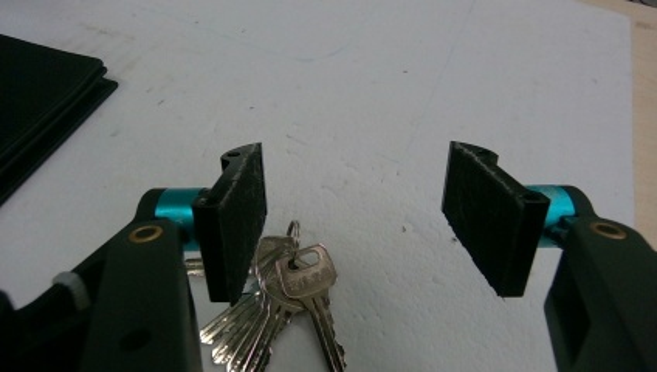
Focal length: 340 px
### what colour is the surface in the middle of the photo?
white or pale grey

### Let me know the depth of the spot at (47, 185).
Approx. 6.7 in.

### What's the depth to the spot at (476, 155)?
Approx. 3.8 in.

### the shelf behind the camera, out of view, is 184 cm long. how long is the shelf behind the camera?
184 cm

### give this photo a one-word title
gripper

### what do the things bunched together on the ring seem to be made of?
they look like they're made of shiny silvery metal.

### What's the depth of the keys located at (285, 303) in this frame?
Approx. 5.3 in.

